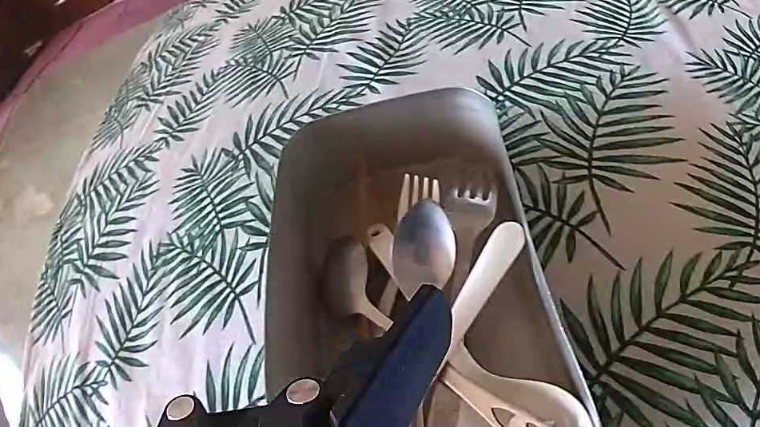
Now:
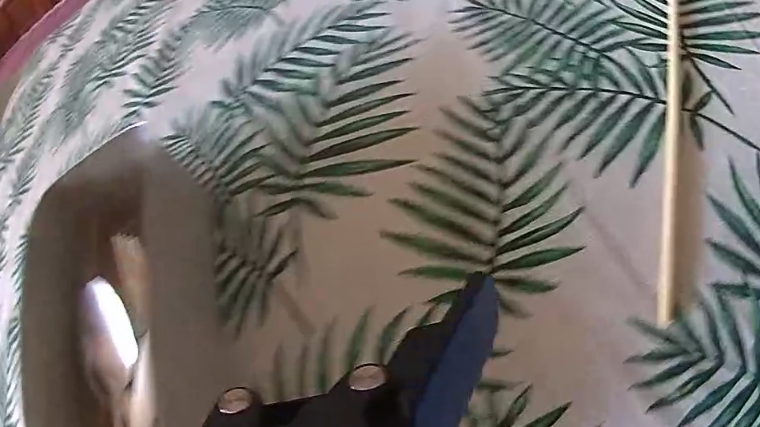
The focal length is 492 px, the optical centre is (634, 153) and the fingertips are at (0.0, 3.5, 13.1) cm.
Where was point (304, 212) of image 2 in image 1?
[599, 184]
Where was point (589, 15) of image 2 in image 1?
out of view
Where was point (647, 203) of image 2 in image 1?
out of view
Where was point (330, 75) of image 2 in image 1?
[597, 92]
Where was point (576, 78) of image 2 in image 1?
out of view
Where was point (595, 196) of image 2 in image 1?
out of view
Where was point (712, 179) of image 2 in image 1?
out of view
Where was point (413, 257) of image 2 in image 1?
[701, 220]
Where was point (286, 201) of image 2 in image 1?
[580, 175]
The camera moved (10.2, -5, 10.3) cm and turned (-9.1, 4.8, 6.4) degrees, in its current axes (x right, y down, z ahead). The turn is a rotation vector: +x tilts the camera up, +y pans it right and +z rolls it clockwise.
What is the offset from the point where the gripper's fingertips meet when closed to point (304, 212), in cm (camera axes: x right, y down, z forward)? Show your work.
In image 1: (599, 184)
Lens distortion: too large to triangulate
Estimated depth ~ 18.1 cm
Right of the camera ~ -14.6 cm
Down from the camera ~ 2.6 cm
Offset = (right, down, depth) - fingertips = (-14.6, 2.6, 18.1) - (0.0, 3.5, 13.1) = (-14.6, -0.9, 5.0) cm
Is that point where the fingertips would close? no
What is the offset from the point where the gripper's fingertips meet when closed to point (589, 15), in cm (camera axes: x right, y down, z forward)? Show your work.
In image 1: out of view, so can't triangulate
Estimated depth ~ 26.6 cm
Right of the camera ~ -2.5 cm
Down from the camera ~ -7.7 cm
Offset = (right, down, depth) - fingertips = (-2.5, -7.7, 26.6) - (0.0, 3.5, 13.1) = (-2.5, -11.2, 13.5) cm
Is that point where the fingertips would close? no
